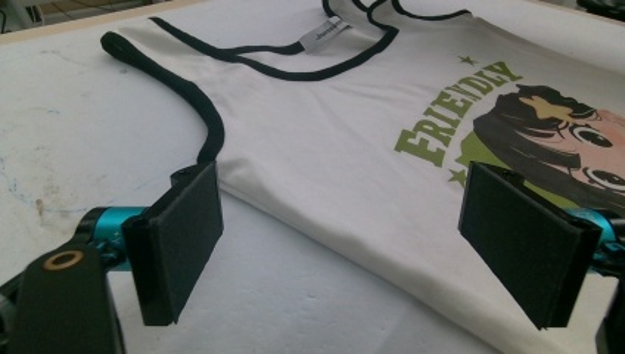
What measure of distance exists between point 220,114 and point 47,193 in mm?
98

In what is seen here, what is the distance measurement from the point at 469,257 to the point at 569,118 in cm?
17.0

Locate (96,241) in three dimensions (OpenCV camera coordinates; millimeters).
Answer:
(-50, 15, 73)

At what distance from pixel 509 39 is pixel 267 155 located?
31.5cm

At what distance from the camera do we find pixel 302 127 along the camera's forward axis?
0.201 m

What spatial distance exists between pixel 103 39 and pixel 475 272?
29.5 cm

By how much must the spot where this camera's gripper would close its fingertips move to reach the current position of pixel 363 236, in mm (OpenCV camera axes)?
(13, 19, 32)

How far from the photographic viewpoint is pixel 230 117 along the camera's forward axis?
202mm

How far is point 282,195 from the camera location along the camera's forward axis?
0.158 meters

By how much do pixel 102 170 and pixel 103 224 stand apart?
0.106 metres

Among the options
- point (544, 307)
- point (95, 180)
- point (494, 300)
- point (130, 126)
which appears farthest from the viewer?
point (130, 126)

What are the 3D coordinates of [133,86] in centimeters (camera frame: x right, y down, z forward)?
(-12.4, -6.3, 21.9)

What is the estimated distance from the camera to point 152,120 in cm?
19.5

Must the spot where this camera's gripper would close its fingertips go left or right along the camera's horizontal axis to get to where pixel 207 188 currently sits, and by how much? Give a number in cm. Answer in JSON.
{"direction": "left", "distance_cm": 3.9}

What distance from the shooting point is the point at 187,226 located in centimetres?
7.7

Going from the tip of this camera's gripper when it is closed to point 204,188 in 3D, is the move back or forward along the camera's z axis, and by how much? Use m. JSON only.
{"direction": "back", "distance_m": 0.026}

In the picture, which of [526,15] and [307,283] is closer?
[307,283]

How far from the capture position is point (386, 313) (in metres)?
0.122

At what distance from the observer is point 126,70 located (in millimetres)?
235

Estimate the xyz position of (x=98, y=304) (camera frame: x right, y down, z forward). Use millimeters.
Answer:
(-33, 20, 49)

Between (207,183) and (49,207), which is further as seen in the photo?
(49,207)

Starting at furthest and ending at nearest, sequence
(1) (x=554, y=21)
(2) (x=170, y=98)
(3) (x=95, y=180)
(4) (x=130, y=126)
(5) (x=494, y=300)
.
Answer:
(1) (x=554, y=21) > (2) (x=170, y=98) > (4) (x=130, y=126) > (3) (x=95, y=180) > (5) (x=494, y=300)

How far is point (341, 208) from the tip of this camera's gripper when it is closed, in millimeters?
43

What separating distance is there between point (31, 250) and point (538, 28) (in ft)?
1.703

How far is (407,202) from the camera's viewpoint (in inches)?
6.39

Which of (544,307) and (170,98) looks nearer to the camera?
(544,307)

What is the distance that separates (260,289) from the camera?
12.4cm
